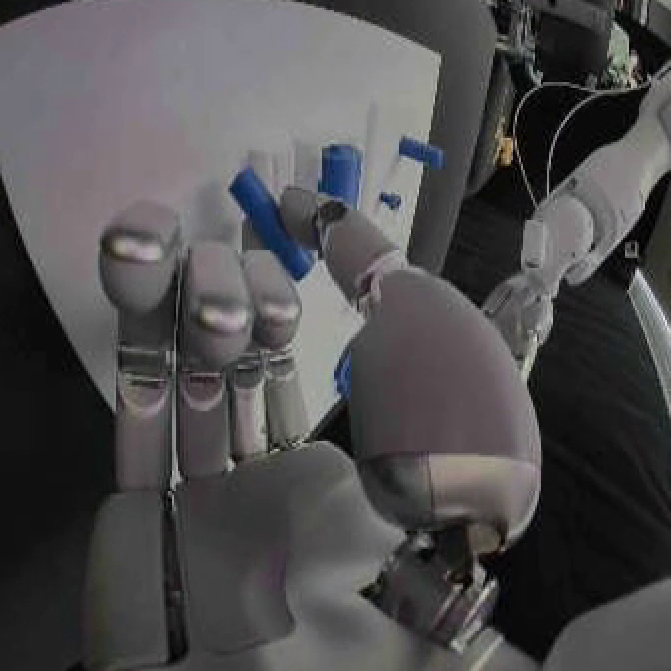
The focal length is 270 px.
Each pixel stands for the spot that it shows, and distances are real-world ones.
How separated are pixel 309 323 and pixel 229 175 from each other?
139mm

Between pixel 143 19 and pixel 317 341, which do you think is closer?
pixel 143 19

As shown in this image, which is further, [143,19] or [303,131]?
[303,131]

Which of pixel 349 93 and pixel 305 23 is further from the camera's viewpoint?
pixel 349 93

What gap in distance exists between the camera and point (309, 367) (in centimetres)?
28.2

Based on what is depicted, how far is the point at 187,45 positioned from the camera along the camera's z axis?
0.230 feet

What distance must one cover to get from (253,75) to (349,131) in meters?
0.09

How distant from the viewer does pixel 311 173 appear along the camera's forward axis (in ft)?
0.53

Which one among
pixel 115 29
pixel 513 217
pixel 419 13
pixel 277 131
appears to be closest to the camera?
pixel 115 29

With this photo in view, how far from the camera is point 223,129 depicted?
0.10 meters

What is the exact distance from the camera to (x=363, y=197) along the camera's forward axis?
0.715ft

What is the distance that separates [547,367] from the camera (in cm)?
117.9

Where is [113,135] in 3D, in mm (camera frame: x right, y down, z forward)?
(-83, -58, 66)

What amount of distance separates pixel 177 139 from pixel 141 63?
31 millimetres

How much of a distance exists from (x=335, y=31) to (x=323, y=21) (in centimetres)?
1.2

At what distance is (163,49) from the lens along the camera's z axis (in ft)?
0.21

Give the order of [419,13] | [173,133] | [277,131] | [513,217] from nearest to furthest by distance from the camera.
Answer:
[173,133]
[277,131]
[419,13]
[513,217]

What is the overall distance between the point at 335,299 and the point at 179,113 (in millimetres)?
198

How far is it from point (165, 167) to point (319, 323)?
184 mm

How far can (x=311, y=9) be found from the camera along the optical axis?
0.10 meters

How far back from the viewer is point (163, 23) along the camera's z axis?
0.192ft

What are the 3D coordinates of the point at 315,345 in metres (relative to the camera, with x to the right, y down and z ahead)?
(-0.020, 0.008, 0.271)

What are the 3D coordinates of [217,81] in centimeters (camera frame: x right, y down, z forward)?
(-5.1, -8.9, 8.8)
